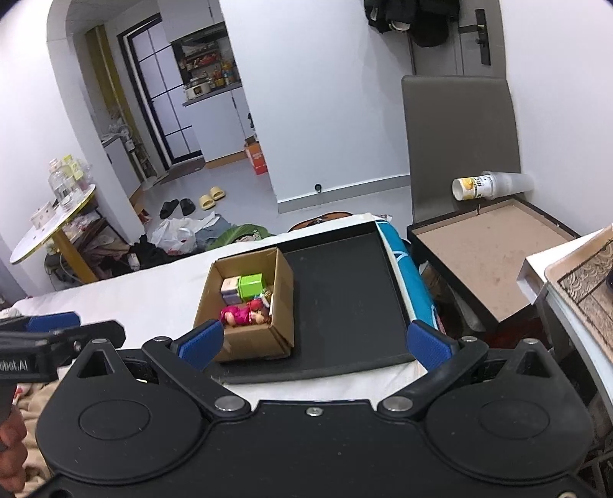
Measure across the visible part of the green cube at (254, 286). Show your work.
Physical span: about 5.9 cm
Edges: (238, 289), (265, 285)
Span in the image = sqrt((265 - 238)^2 + (289 - 285)^2) = 27 px
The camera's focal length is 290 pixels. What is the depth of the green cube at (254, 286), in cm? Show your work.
Distance from the camera = focal length * physical span / span in the image = 290 * 5.9 / 27 = 63.4 cm
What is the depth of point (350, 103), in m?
1.413
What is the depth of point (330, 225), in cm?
76.5
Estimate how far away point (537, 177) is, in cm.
66.0
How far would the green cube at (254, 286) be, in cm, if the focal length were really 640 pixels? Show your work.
Distance from the camera = focal length * physical span / span in the image = 640 * 5.9 / 27 = 139.9 cm
